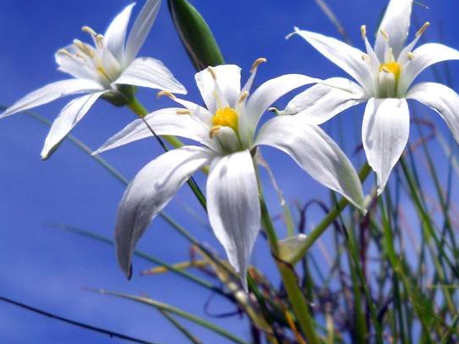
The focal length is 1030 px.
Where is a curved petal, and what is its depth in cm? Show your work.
Position in the image: (235, 207)
Edges: (230, 154), (245, 289)
Apparent size = sqrt((245 - 230)^2 + (289 - 154)^2) = 136 px
Actual size ≈ 2.0 cm
Depth = focal length * actual size / apparent size = 1030 * 2.0 / 136 = 15.1 cm
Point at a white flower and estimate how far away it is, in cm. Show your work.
Position in the image: (225, 158)
Edges: (120, 202), (317, 128)
Apparent size = sqrt((317 - 120)^2 + (202 - 128)^2) = 210 px
Actual size ≈ 3.3 cm
Depth = focal length * actual size / apparent size = 1030 * 3.3 / 210 = 16.2 cm
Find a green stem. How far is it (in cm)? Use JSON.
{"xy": [309, 322], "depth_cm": 18.9}
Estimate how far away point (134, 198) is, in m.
0.157
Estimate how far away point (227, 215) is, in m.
0.154
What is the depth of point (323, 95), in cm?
17.6
